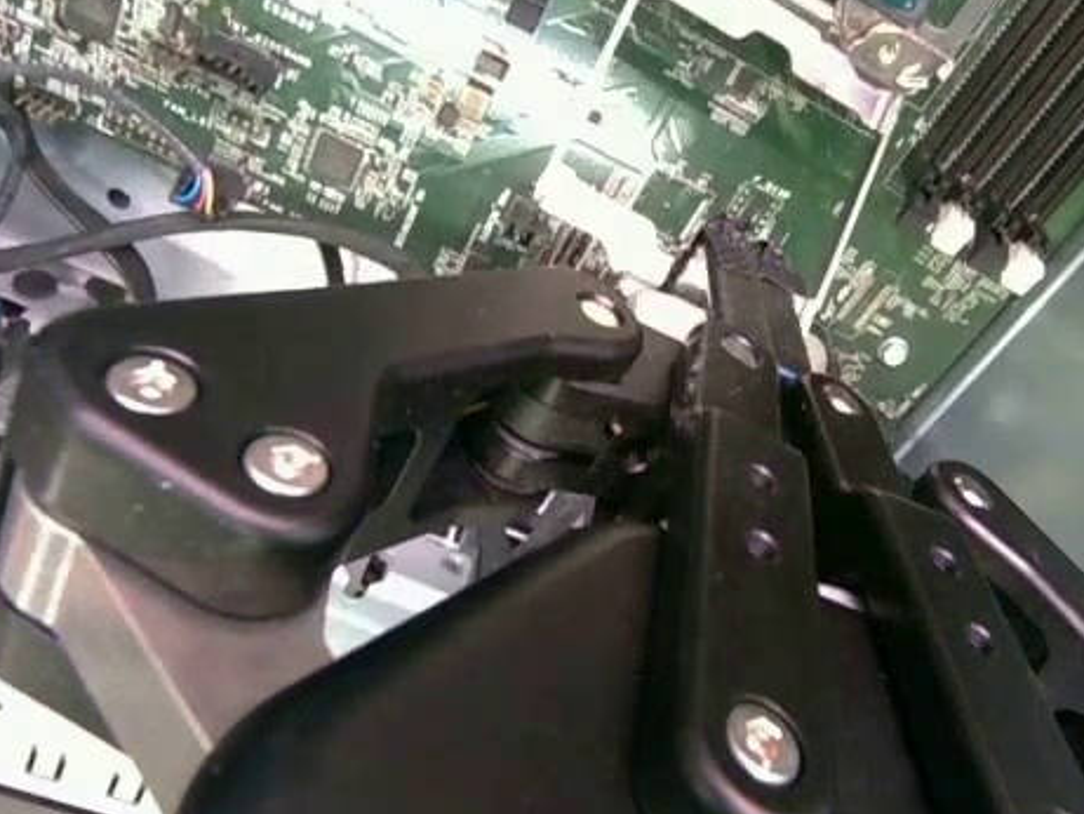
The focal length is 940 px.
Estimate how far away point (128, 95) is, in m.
0.212
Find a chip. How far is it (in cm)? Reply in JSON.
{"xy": [92, 5], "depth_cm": 20.0}
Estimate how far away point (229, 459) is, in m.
0.067
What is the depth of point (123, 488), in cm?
6.4
